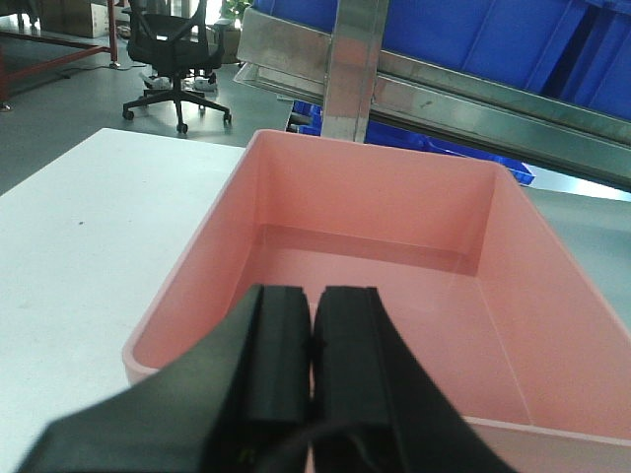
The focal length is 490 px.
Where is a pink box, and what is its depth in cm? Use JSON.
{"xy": [394, 227], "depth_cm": 49.8}
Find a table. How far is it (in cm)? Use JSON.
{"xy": [89, 227], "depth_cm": 47.8}
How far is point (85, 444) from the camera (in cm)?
5.5
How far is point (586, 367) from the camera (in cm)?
28.7
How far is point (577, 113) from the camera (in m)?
0.708
